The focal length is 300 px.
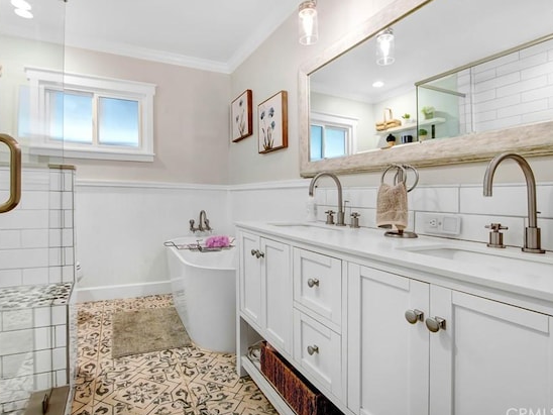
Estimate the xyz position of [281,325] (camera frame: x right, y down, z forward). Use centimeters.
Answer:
(2, 50, 129)

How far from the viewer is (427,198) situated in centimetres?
132

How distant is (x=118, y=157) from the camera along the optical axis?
296 centimetres

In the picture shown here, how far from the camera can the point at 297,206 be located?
7.46 feet

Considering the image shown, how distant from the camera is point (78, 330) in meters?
2.22

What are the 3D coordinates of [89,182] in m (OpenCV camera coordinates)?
(-1.83, -0.25, 2.84)

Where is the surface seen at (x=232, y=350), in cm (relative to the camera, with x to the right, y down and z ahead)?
(-29, 95, 198)

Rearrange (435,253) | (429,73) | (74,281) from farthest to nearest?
(74,281), (429,73), (435,253)

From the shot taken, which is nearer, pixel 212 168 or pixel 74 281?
pixel 74 281

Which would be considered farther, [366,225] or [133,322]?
[133,322]

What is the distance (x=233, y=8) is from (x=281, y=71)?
642 millimetres

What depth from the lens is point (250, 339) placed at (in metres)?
1.77

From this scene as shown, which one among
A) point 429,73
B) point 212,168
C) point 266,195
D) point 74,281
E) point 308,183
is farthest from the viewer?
point 212,168

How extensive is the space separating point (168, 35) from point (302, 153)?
73.9 inches

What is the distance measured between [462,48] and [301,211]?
4.35ft

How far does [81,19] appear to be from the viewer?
254cm

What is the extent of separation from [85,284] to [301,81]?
8.80 feet

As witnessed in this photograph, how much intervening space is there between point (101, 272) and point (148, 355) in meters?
1.38

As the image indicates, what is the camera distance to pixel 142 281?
306 cm

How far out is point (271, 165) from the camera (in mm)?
2625

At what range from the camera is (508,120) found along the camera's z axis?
1052 millimetres

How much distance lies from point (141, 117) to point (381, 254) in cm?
305

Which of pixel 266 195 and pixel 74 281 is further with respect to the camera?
pixel 266 195
